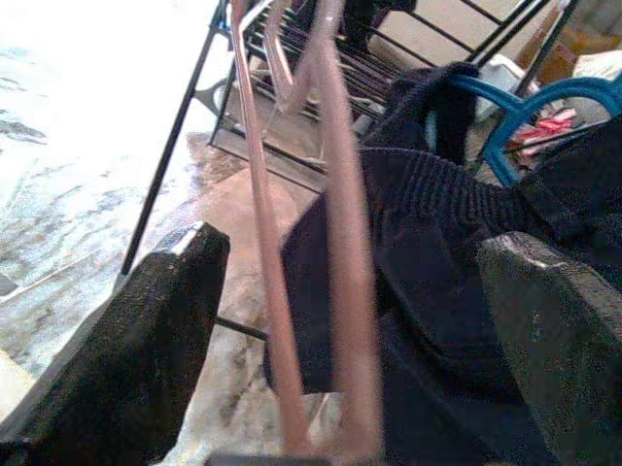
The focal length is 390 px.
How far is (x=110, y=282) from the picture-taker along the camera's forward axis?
2.685ft

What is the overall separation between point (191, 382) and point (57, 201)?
98.1cm

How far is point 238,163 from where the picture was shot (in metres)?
1.286

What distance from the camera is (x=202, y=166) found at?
120.0 cm

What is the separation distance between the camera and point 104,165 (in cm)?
102.0

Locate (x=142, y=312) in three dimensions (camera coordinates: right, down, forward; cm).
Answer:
(-2.7, 1.3, 6.3)

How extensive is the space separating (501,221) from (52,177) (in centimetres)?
103.1

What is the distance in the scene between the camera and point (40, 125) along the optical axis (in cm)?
101.2

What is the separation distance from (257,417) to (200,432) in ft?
0.368

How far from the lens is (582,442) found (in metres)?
0.066

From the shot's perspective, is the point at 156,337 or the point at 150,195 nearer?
the point at 156,337

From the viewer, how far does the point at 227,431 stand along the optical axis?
0.732m

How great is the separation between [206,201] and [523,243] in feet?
3.532

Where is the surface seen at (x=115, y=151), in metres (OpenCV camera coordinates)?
(-0.529, -0.214, 1.069)

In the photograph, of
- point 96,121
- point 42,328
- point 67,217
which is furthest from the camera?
point 96,121

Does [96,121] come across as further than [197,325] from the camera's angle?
Yes

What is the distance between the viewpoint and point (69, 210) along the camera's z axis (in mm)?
889
